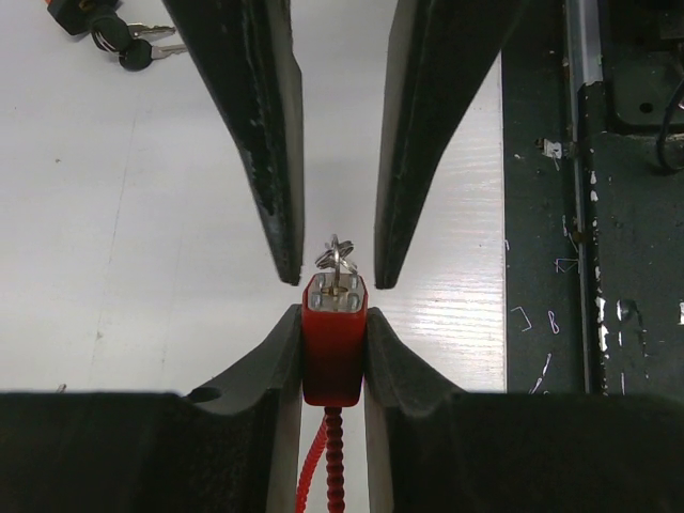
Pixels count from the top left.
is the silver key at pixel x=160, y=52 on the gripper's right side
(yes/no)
no
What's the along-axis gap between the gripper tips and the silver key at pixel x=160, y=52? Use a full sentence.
The axial distance from the jaws to the silver key at pixel x=160, y=52 is 8.5 in.
